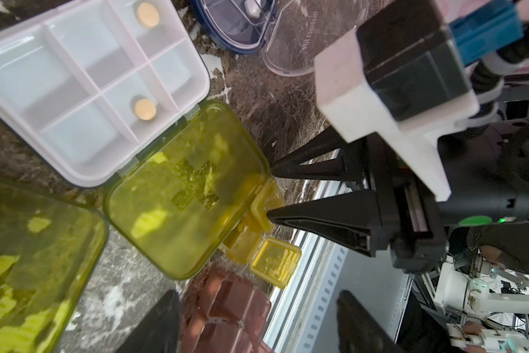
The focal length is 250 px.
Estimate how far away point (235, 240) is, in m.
0.195
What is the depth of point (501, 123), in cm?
14.3
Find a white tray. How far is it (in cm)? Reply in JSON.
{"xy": [61, 74], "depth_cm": 10.5}
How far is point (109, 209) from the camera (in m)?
0.140
